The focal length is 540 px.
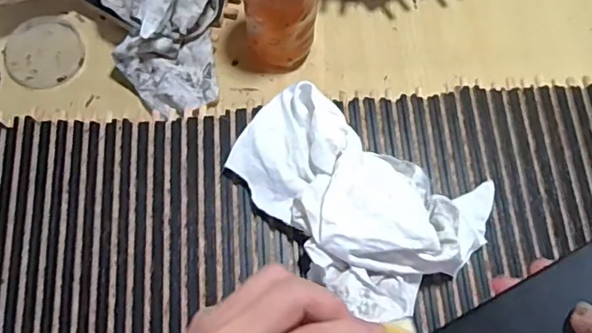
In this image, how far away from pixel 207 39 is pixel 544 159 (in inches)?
13.75

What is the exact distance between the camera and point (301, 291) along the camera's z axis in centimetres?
28.3

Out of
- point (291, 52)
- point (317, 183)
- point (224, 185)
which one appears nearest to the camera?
point (317, 183)

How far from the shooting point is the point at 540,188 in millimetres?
490

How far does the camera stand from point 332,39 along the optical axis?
0.605 m

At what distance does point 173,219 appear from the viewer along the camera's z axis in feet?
1.578

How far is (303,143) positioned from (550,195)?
0.227 meters

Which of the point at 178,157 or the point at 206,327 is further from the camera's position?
the point at 178,157

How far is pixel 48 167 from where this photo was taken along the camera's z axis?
493 mm

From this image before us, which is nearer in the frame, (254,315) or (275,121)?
(254,315)

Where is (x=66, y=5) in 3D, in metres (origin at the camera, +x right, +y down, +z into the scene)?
(-0.253, -0.178, 0.603)

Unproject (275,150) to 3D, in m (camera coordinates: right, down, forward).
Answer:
(-0.017, -0.014, 0.473)

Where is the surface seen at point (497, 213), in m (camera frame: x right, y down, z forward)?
(0.179, 0.042, 0.482)

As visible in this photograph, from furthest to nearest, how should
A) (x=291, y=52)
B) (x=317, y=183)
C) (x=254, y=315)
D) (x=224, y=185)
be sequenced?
(x=291, y=52) → (x=224, y=185) → (x=317, y=183) → (x=254, y=315)

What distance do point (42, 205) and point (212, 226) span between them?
15.0cm

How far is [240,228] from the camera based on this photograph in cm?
48.0

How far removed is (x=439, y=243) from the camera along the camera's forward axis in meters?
0.420

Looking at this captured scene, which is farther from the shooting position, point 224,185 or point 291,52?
point 291,52

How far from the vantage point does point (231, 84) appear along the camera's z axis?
580 mm

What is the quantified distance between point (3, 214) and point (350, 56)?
0.374 meters

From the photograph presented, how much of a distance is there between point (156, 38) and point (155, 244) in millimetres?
203

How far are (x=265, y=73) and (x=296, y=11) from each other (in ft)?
0.367

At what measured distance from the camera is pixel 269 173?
0.467 m
